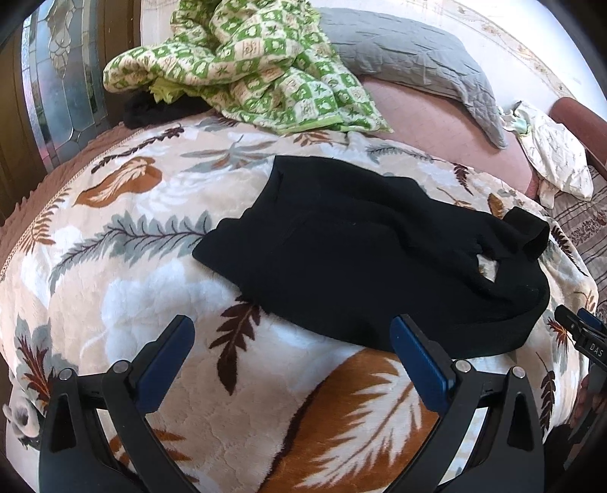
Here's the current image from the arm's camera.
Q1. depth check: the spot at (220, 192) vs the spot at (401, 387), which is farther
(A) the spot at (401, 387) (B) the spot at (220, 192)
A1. B

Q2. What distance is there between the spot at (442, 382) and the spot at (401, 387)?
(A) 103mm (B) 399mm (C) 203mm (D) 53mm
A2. A

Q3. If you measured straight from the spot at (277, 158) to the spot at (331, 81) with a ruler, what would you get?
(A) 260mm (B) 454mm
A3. A

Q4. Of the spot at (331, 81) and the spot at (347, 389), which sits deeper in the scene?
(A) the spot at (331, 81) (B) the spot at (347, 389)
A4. A

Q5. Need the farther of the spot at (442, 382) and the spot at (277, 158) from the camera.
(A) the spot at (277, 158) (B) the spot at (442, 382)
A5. A

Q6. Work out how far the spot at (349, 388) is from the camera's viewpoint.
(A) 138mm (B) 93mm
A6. A

